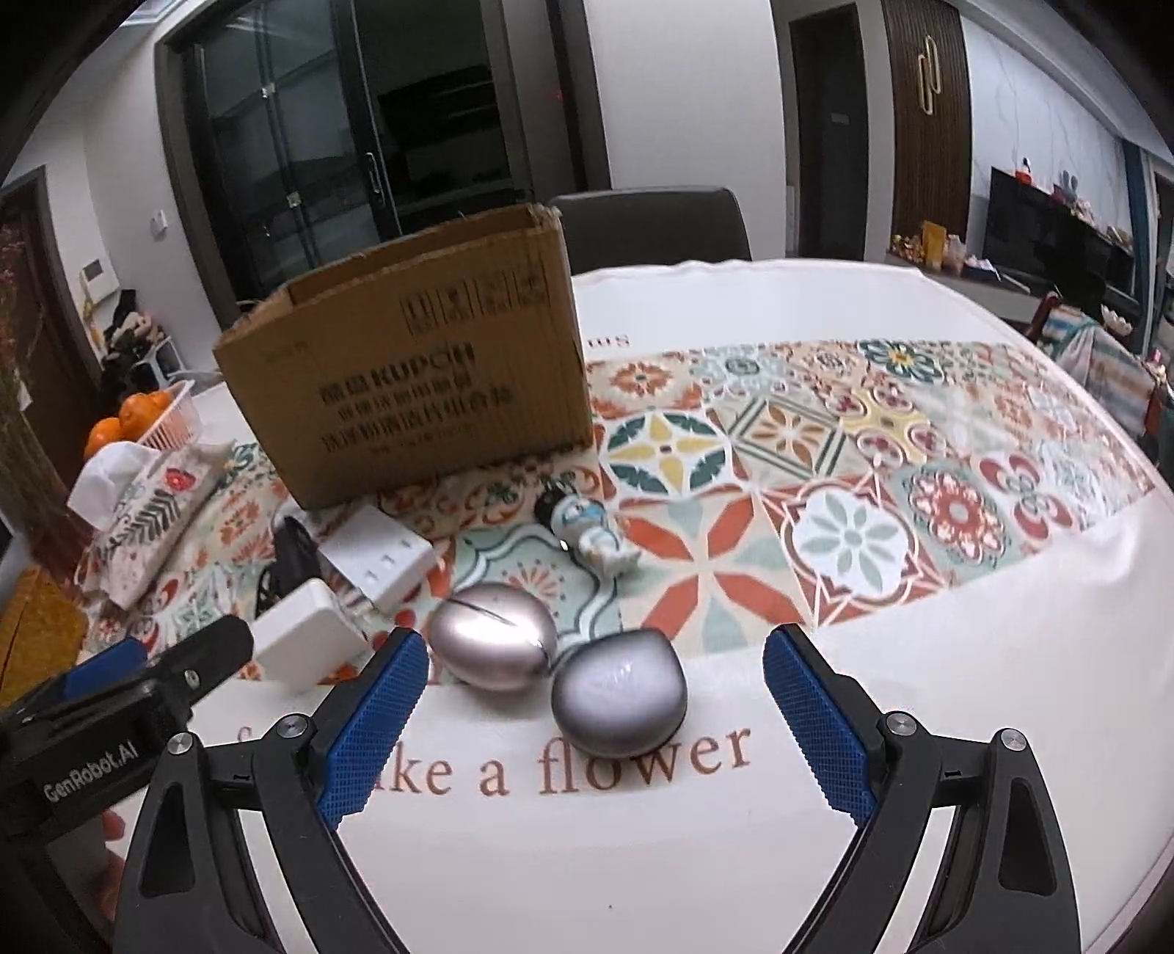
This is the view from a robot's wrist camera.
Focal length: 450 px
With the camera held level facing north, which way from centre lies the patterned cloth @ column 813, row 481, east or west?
east
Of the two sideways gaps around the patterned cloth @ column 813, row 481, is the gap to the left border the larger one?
yes
